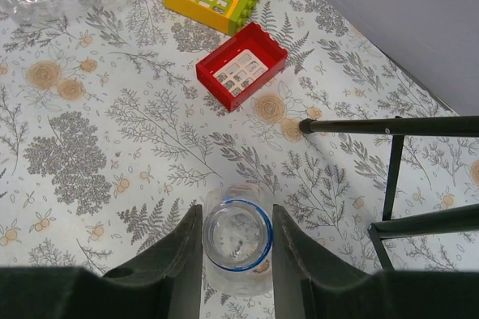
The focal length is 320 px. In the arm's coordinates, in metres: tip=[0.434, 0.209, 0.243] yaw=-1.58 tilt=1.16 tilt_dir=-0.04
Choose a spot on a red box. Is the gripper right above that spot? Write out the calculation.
Red box: pixel (258, 57)
Spot straight below the gripper: (227, 244)
Offset right in the image ≈ 0.035 m
Offset up in the image ≈ 0.242 m
Image right, in the arm's axes = (cos(yaw), sin(yaw)) = (cos(-1.58), sin(-1.58)) = (-0.009, -1.000)
Image up, in the arm's axes = (-sin(yaw), cos(yaw)) = (1.000, -0.009)
Move = offset right × image right + offset up × image up = 0.035 × (-0.009, -1.000) + 0.242 × (1.000, -0.009) = (0.242, -0.037) m
Target = tip + move = (0.434, 0.209) + (0.242, -0.037) = (0.676, 0.172) m
Length of the move = √(0.242² + (-0.037)²) = 0.245 m
Lined up (within 0.02 m)? 0.245 ≥ 0.02, so no
